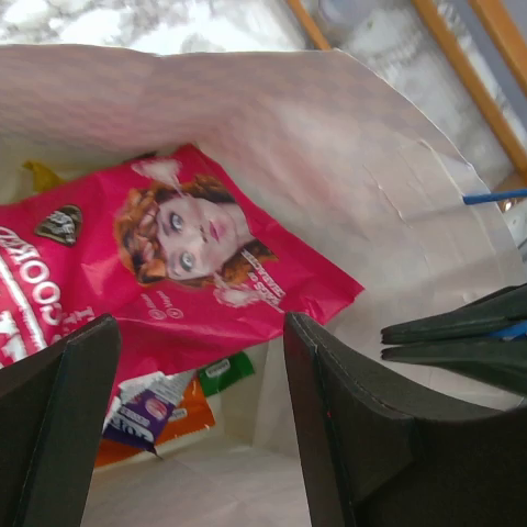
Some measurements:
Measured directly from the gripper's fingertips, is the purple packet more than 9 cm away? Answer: Yes
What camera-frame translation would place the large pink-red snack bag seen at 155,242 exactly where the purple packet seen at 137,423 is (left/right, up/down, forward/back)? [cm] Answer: left 2.0, down 13.2 and forward 4.6
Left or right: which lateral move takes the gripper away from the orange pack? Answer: right
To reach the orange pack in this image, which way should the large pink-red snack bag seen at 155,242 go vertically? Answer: down
